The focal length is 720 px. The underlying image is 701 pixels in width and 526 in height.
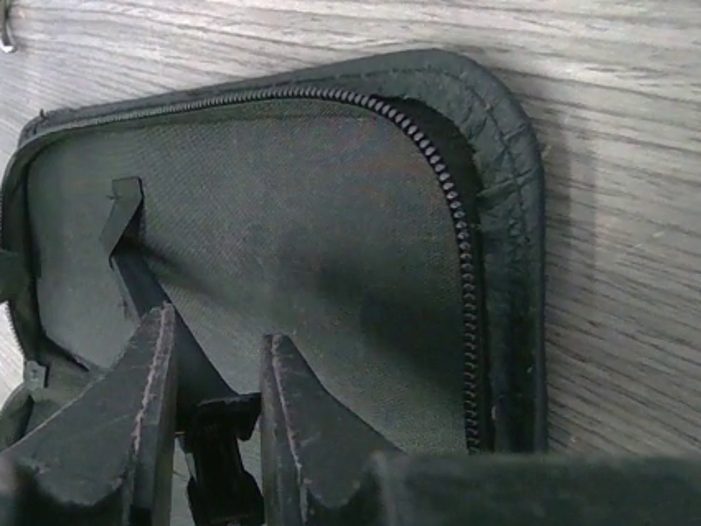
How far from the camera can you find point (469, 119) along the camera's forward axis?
0.131 metres

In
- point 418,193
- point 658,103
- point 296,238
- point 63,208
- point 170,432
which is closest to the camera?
point 170,432

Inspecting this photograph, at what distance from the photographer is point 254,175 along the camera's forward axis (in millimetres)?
171

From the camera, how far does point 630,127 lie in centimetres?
11.7

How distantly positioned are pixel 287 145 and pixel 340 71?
21mm

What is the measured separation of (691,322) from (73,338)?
20.4 centimetres

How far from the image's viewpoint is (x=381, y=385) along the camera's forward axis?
0.154 m

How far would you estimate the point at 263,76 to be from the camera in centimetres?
17.0

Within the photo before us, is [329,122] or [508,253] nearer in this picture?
[508,253]

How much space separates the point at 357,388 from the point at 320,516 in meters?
0.115

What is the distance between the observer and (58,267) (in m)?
0.250

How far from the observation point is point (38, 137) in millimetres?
237

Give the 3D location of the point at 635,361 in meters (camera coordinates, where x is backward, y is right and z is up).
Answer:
(-0.122, 0.045, -0.016)

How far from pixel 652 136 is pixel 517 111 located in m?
0.022

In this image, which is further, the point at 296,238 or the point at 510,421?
the point at 296,238

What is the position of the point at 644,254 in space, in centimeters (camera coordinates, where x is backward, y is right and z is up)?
(-11.9, 4.5, 0.1)

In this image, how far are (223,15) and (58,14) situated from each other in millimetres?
93

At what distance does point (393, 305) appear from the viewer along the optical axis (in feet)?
0.486

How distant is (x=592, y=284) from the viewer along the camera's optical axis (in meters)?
0.125

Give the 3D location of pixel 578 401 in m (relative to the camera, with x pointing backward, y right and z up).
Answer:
(-0.129, 0.038, -0.024)

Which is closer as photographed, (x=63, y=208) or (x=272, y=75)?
(x=272, y=75)

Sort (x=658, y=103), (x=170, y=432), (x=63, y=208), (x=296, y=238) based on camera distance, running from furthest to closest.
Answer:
1. (x=63, y=208)
2. (x=296, y=238)
3. (x=658, y=103)
4. (x=170, y=432)
